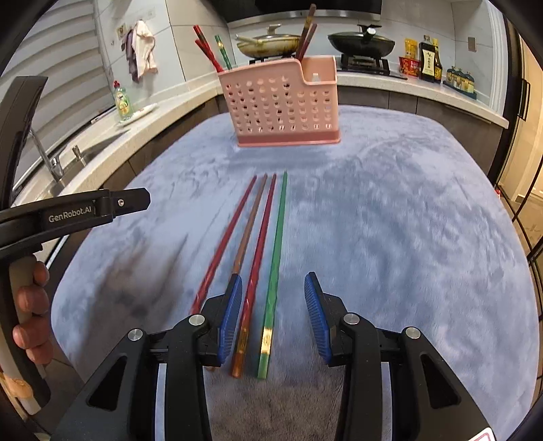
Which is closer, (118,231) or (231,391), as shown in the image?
(231,391)

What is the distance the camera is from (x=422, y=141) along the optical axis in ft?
0.967

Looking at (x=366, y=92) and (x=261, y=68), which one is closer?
(x=261, y=68)

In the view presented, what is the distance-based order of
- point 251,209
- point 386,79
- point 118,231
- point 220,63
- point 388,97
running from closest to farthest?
point 251,209, point 118,231, point 386,79, point 388,97, point 220,63

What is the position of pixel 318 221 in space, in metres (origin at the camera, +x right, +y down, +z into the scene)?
(0.046, -0.006, 0.208)

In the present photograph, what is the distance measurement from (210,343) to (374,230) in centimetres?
17.4

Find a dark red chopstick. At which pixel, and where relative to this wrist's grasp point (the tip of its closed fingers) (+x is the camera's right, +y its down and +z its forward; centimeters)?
[261, 237], offset (-1.2, -2.7, 7.6)

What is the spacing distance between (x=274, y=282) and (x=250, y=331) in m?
0.045

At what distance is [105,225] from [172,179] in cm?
15.1

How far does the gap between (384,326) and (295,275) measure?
8.5 centimetres

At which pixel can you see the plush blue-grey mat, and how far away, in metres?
[390, 221], 0.190 metres

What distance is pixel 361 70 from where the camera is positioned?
0.637 meters

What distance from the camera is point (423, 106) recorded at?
538 millimetres

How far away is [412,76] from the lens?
685 mm

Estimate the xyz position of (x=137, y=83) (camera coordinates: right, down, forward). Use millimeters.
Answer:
(-667, -716, 691)

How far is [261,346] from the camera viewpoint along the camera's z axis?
0.136 m

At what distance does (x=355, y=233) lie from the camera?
189mm

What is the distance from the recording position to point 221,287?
0.579 ft

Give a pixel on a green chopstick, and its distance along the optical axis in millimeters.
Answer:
[277, 244], 196 millimeters

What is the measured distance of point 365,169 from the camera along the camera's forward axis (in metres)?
0.253
